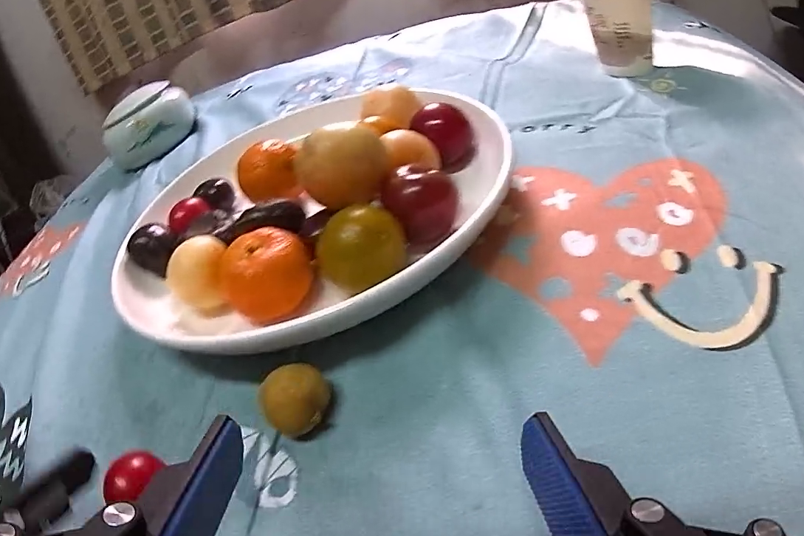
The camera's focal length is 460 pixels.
Input: Does the speckled yellow fruit at (295, 395) have a width larger than 59 millimeters?
Output: No
Input: Out of the red fruit at (438, 122) and the speckled yellow fruit at (295, 395), which is closer in? Reply in plain English.
Output: Looking at the red fruit at (438, 122) and the speckled yellow fruit at (295, 395), what sits nearer the lens is the speckled yellow fruit.
Input: Guess how far the orange at (266, 272) is from the lens. Measure in millimetres. Reply in plain English.
Output: From the lens, the orange at (266, 272) is about 199 millimeters away.
Input: What's the range from the camera to the white plate? Measure in millimetres. Reply in plain English.
Output: The range from the camera to the white plate is 239 millimeters.
